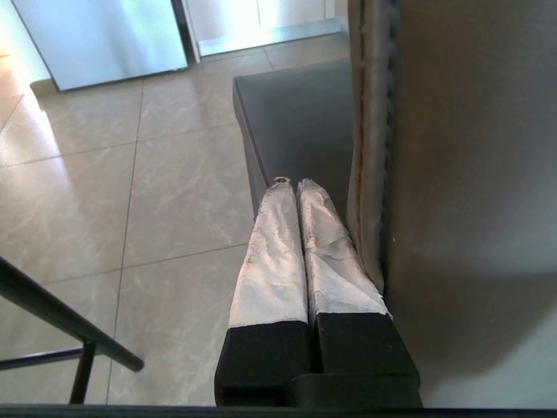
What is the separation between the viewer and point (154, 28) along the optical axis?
1625 mm

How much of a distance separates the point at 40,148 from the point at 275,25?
120.1 centimetres

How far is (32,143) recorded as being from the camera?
1.48 metres

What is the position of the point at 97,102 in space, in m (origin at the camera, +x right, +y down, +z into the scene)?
(-0.813, -0.481, 1.665)

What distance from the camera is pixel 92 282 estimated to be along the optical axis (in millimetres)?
974

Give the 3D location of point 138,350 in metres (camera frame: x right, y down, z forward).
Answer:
(-0.315, 0.320, 0.830)

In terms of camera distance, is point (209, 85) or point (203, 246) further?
point (209, 85)

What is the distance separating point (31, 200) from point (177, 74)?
90.2cm

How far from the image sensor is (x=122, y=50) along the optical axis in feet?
5.44

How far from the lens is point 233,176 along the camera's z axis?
1229mm

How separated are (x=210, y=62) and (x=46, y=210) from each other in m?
1.06

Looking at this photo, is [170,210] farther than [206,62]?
No

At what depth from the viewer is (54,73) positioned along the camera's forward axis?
65.65 inches

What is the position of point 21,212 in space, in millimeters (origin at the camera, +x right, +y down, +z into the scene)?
(-837, 12, 1189)

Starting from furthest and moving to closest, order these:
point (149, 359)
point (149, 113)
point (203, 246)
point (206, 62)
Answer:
point (206, 62) > point (149, 113) > point (203, 246) > point (149, 359)

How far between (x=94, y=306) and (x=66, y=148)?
795 mm

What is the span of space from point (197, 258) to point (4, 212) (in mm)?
721

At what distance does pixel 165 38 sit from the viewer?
166.9cm

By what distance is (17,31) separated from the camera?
1552 mm

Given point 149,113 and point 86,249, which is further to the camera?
point 149,113

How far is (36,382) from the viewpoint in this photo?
791mm

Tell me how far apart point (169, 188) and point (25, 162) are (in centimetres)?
63.9

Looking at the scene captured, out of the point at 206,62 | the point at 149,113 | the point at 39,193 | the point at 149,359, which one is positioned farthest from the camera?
the point at 206,62
